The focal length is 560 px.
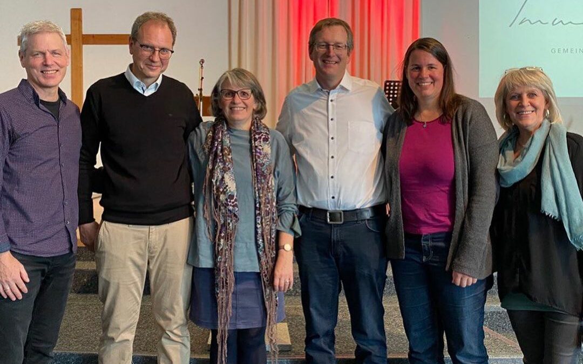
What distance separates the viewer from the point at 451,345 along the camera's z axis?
2068mm

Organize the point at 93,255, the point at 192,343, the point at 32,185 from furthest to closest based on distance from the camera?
1. the point at 93,255
2. the point at 192,343
3. the point at 32,185

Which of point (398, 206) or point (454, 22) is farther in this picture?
point (454, 22)

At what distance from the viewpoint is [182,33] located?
527 centimetres

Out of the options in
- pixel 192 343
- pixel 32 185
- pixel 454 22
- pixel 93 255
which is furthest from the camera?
pixel 454 22

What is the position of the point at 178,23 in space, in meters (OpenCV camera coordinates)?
(-1.05, -1.48, 5.25)

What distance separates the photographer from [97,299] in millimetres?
3389

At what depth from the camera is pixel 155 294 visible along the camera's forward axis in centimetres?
207

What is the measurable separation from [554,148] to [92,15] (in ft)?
15.0

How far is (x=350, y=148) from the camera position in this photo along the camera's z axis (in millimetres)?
2207

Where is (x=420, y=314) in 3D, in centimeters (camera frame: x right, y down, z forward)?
(48, 50, 212)

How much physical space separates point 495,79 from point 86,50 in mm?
3774

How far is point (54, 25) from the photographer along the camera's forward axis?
6.19 feet

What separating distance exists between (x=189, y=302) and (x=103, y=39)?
3.69m

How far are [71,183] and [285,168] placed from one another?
2.48 ft

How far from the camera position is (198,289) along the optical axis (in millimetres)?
2043

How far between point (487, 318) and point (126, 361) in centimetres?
202

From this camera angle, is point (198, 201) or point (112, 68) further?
point (112, 68)

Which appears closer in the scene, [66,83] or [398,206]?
[398,206]

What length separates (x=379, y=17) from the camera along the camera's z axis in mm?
5145

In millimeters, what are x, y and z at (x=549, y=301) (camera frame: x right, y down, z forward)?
(854, 396, 1862)

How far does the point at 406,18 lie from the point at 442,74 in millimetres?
3299

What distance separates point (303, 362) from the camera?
2.50 meters
